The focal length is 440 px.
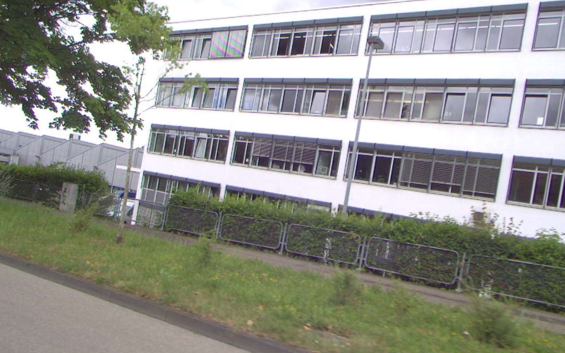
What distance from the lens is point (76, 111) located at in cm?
1591

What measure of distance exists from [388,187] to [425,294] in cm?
1599

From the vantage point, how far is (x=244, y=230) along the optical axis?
13547mm

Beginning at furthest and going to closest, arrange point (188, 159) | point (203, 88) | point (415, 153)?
1. point (188, 159)
2. point (415, 153)
3. point (203, 88)

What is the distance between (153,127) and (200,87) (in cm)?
2828

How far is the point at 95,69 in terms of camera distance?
15.0 metres

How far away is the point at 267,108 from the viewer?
99.0 ft

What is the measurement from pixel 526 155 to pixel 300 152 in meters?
16.6

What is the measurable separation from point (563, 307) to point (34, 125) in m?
17.0

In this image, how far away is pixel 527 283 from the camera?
30.2 ft

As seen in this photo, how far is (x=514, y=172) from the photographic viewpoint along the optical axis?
69.0 feet

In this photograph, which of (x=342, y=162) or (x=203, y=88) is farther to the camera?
(x=342, y=162)

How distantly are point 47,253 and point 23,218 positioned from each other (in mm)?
4796

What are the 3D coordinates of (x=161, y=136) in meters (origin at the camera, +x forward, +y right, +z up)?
(37.20, -10.05, 3.14)

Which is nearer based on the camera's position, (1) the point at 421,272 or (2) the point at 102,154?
(1) the point at 421,272

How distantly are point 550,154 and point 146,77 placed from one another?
18947 millimetres

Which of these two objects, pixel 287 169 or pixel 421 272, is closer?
pixel 421 272

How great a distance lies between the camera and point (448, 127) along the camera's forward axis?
23.1 metres

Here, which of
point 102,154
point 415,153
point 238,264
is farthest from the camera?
point 102,154

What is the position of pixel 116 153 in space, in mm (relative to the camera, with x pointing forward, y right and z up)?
(75278, -27912, 3623)

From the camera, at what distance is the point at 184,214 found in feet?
50.5

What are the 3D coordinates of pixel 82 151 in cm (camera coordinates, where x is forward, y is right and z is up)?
(8007, -3550, 417)

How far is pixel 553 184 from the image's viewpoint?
24.7 meters
